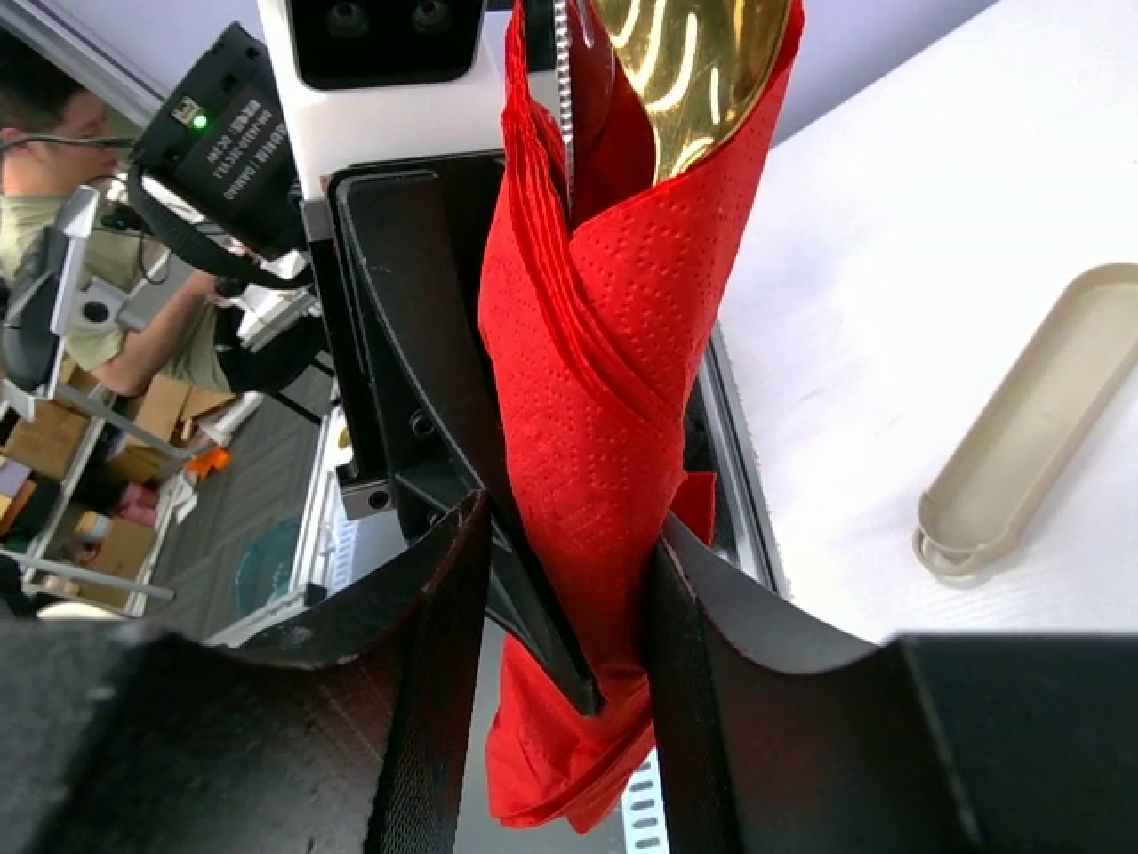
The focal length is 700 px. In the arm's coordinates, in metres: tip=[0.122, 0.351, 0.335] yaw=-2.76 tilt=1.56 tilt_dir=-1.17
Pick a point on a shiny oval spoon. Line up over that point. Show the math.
Shiny oval spoon: at (697, 57)
Where the gripper would land: (951, 779)
Gap right in the image ≈ 0.069 m (measured in the arm's xy plane; from this camera angle, the point appears left of the landing spot)
Gap up in the image ≈ 0.007 m
Image right, in the arm's axes = (cos(yaw), sin(yaw)) = (cos(-2.76), sin(-2.76)) = (-0.928, -0.372)
Image up, in the arm's axes = (-sin(yaw), cos(yaw)) = (0.372, -0.928)
Move = gap right · image right + gap up · image up = 0.069 · (-0.928, -0.372) + 0.007 · (0.372, -0.928) = (-0.061, -0.032) m
Target = tip + move = (0.122, 0.351) + (-0.061, -0.032) = (0.061, 0.319) m
Distance to move = √((-0.061)² + (-0.032)²) = 0.069 m
Lined up before the move (within 0.02 m)? 0.069 ≥ 0.02, so no
